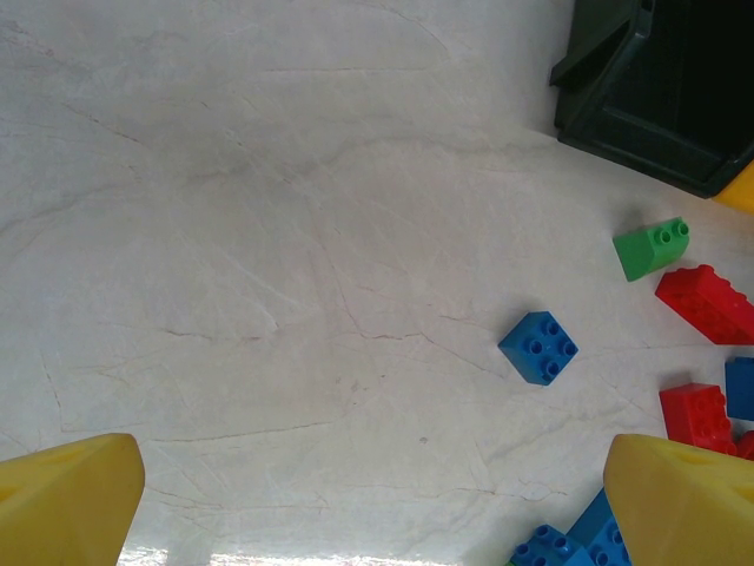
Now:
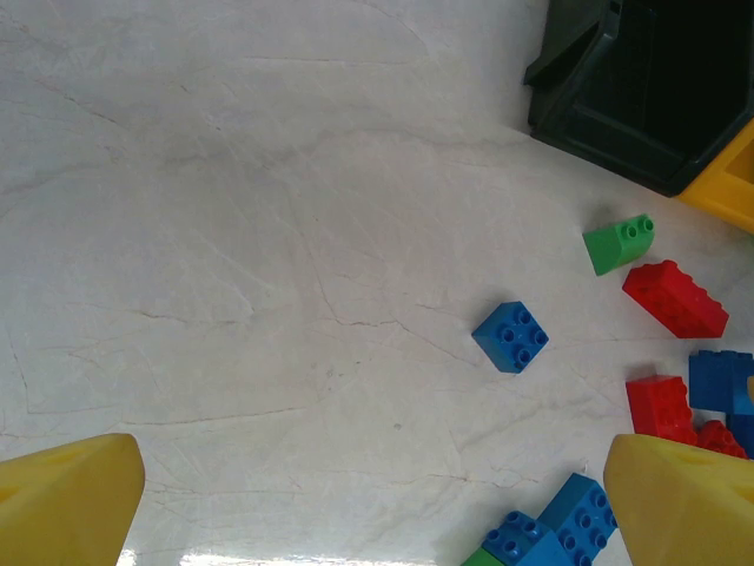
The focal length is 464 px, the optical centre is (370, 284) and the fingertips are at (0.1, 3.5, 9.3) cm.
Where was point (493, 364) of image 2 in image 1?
[520, 376]
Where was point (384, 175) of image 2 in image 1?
[406, 184]
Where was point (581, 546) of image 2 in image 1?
[614, 562]
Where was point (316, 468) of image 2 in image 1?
[342, 483]
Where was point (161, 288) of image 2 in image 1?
[187, 306]
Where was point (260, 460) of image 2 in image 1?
[287, 475]
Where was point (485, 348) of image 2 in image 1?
[512, 359]
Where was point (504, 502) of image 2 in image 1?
[533, 516]
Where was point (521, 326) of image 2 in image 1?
[549, 337]
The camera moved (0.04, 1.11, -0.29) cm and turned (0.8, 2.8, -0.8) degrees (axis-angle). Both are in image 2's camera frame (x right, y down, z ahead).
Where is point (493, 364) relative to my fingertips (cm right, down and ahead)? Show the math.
In image 1: (520, 376)
Lens distortion: small
Without the rotation = (520, 376) rotated by (-0.8, -2.8, 0.8) degrees = (494, 383)
Shift in y = 383 - 364 = 19 px
Pixels from centre = 383 - 284 = 99 px
Depth = (focal length * move down - pixels from centre * move ahead) / shift = (464 * 1.11 - 99 * (-0.29)) / 19 = (515.04 - (-28.71)) / 19 = 543.75 / 19 = 28.6 cm
Right of the camera = (x - centre x) * depth / focal length = (493 - 370) * 28.6 / 464 = 7.6 cm
Down from the camera = (y - centre y) * depth / focal length = (364 - 284) * 28.6 / 464 = 4.9 cm
From the fingertips = (right, down, depth) - fingertips = (7.6, 4.9, 28.6) - (0.1, 3.5, 9.3) = (7.5, 1.4, 19.3) cm
Is that point where the fingertips would close? no
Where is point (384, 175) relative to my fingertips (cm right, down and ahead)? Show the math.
In image 1: (406, 184)
Lens distortion: small, but there's too little parallax to triangulate reliably
Depth ≈ 28.2 cm
Right of the camera = (x - centre x) * depth / focal length = (384 - 370) * 28.2 / 464 = 0.9 cm
Down from the camera = (y - centre y) * depth / focal length = (175 - 284) * 28.2 / 464 = -6.6 cm
From the fingertips = (right, down, depth) - fingertips = (0.9, -6.6, 28.2) - (0.1, 3.5, 9.3) = (0.8, -10.1, 18.9) cm
Is that point where the fingertips would close? no
